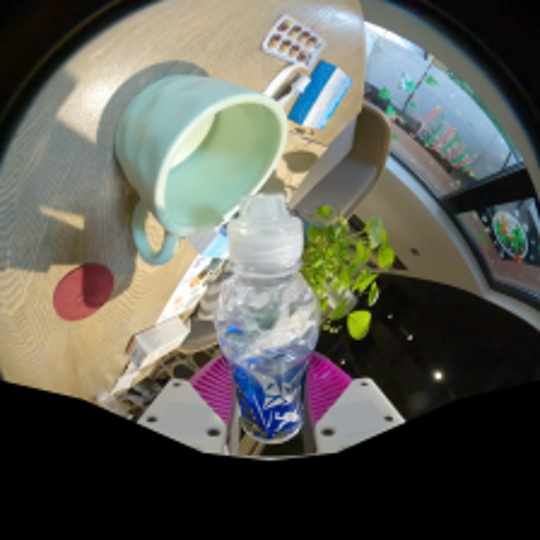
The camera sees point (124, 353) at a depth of 35.1 centimetres.
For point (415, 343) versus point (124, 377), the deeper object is point (415, 343).
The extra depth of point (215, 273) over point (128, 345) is 15.0 centimetres.
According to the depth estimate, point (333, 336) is 542.6 centimetres from the camera.
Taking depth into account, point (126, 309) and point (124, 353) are 17.9 centimetres apart.
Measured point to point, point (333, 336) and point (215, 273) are 557.7 centimetres apart.
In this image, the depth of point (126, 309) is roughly 26.7 centimetres.
